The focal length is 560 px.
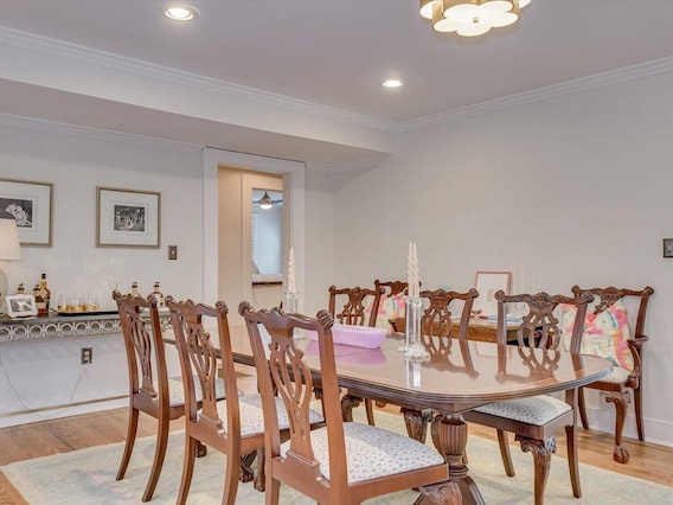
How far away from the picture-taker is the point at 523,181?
4.25 metres

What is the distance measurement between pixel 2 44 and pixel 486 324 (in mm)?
3399

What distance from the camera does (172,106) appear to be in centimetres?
369

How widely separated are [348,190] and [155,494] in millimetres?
3597

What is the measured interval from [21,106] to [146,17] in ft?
4.32

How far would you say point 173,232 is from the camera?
4702mm

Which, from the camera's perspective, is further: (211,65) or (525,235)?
(525,235)

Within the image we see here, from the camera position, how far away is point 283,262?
545 centimetres

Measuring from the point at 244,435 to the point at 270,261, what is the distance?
8.06m

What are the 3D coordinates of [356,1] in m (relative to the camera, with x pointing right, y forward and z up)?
(0.10, 2.75, 1.23)

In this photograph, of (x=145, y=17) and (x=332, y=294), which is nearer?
(x=145, y=17)

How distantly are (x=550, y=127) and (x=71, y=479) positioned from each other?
12.4 feet

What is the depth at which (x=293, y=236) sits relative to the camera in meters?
5.44

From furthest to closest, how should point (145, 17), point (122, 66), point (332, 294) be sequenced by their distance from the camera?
point (332, 294), point (122, 66), point (145, 17)

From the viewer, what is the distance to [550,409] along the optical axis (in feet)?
7.76

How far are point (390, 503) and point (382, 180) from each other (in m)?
3.29

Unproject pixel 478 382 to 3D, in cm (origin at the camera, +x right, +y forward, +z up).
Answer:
(46, 181, -42)

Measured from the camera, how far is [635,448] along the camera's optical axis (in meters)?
3.38

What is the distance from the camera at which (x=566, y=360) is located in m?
2.24

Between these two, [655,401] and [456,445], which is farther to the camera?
[655,401]

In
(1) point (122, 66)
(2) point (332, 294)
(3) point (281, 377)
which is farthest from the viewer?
(2) point (332, 294)

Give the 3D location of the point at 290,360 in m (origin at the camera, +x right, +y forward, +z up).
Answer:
(-0.14, 1.74, -0.34)

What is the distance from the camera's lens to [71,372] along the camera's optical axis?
13.6 ft
